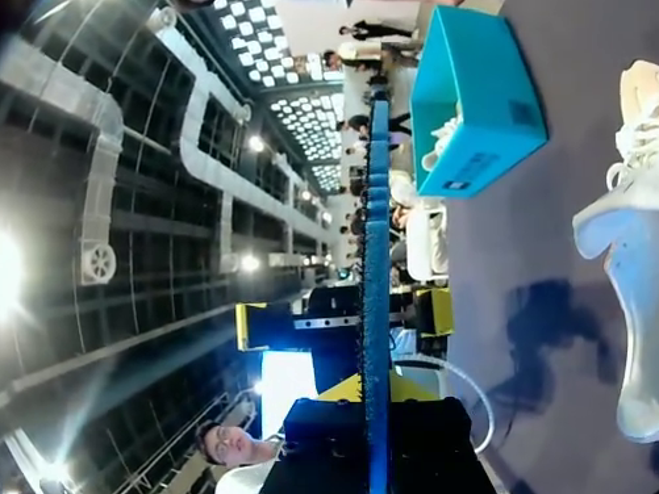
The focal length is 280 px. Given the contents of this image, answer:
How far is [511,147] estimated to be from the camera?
1.111ft

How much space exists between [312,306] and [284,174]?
851.5 centimetres

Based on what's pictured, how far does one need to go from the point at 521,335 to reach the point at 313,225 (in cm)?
796.9

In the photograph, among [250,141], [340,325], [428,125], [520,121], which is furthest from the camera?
[250,141]

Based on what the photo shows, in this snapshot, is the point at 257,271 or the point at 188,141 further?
the point at 257,271

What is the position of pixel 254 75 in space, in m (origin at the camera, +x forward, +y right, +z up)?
(6.394, -2.253, 4.700)

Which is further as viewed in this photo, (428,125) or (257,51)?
(257,51)

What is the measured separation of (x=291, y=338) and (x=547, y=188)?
39.3 cm

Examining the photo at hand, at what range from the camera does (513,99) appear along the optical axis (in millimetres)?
295

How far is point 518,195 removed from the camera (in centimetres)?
39.3

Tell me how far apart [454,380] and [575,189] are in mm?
699

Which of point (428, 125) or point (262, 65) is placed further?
point (262, 65)

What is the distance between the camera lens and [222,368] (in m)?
6.634

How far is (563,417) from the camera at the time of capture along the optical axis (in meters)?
0.218

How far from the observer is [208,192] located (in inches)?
251.24

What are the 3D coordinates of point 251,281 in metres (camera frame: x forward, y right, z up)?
(7.870, -2.297, -0.976)

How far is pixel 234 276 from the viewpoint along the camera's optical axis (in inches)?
291.13

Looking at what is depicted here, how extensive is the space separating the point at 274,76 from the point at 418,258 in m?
7.148

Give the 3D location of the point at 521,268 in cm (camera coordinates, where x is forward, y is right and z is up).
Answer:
(38.9, 32.5, -3.2)

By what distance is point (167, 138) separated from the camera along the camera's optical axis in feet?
15.873

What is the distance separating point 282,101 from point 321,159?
221.0 cm

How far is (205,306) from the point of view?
20.997 feet

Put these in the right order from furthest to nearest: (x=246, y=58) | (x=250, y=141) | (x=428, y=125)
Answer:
(x=250, y=141), (x=246, y=58), (x=428, y=125)
